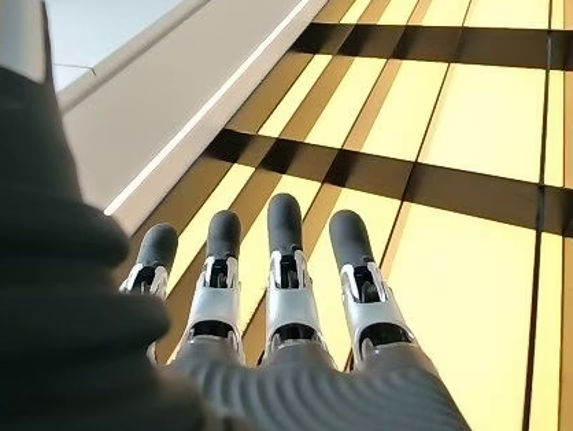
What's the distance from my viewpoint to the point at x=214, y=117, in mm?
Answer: 1016
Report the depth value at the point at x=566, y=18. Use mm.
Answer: 1236
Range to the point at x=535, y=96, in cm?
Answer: 105.5
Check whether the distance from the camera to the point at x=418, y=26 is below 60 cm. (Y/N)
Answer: N
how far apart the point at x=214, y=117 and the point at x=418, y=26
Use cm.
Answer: 76.0
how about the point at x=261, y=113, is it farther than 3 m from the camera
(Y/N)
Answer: N
